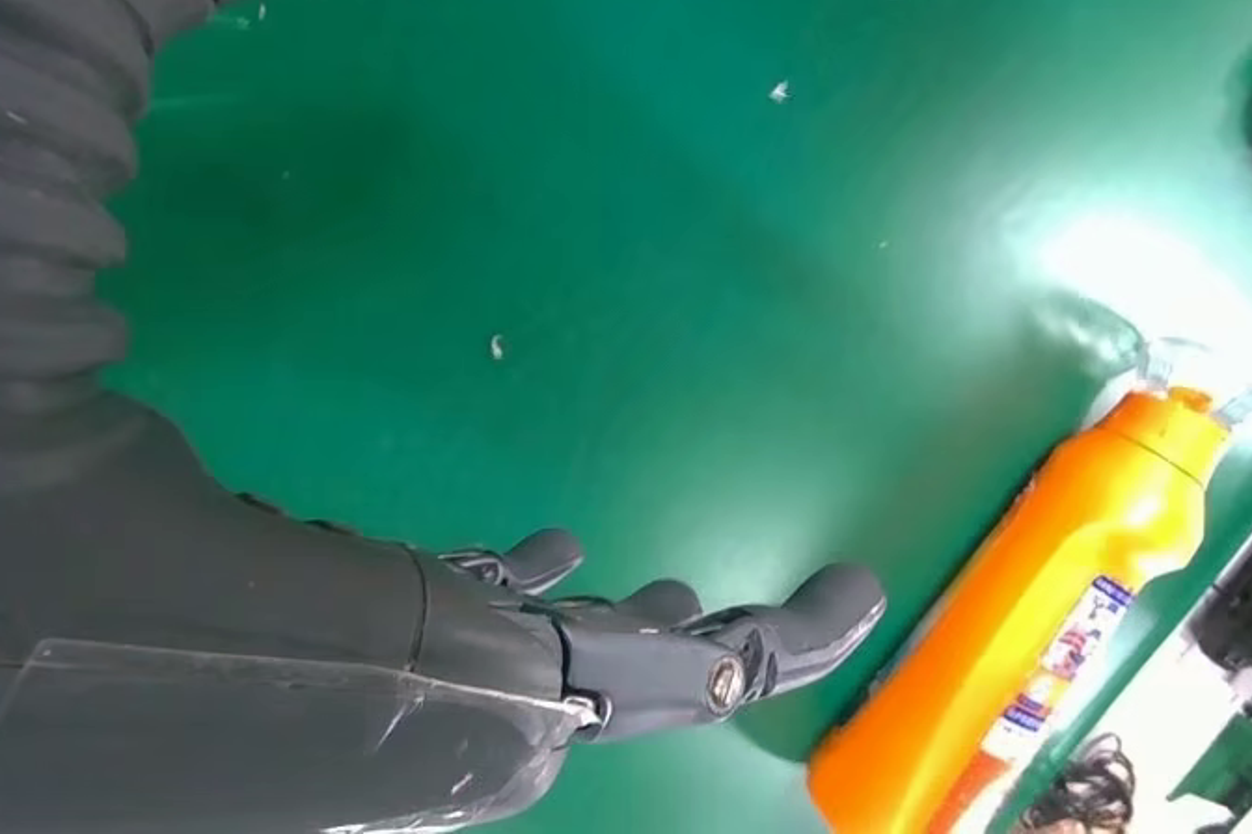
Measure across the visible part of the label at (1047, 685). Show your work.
Real size ≈ 9.7 cm
Endpoints: (998, 758), (1117, 584)
Size in the image = √((1117 − 998)² + (758 − 584)²) = 211 px
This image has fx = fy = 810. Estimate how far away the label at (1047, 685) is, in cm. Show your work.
Distance from the camera = focal length × real size / size in the image = 810 × 9.7 / 211 = 37.2 cm
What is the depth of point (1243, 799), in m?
1.950
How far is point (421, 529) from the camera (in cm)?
22.7
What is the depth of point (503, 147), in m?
0.190
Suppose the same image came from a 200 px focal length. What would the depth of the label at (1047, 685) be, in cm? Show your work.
Distance from the camera = focal length × real size / size in the image = 200 × 9.7 / 211 = 9.2 cm
